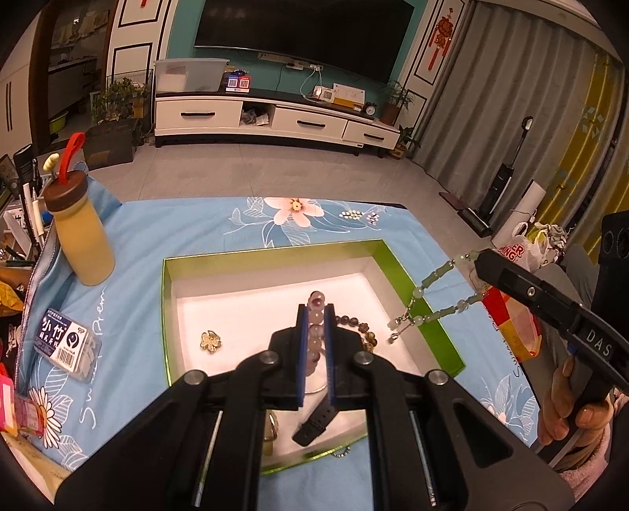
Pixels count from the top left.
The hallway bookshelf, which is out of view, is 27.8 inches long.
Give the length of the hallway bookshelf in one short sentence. The hallway bookshelf is 27.8 inches long.
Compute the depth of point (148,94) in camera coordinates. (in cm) approximately 110.3 centimeters
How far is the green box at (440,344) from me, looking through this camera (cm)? approximately 23.8 centimeters
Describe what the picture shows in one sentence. A black gripper reaches over a green-edged white box holding beaded bracelets and other small items on a blue floral tablecloth, with a TV and a white cabinet in the background.
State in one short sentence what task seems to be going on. A gripper is picking up a beaded bracelet from a shallow box of jewelry.
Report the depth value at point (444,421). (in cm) approximately 4.5 centimeters
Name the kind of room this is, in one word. Living room
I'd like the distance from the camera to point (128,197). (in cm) approximately 93.9 centimeters
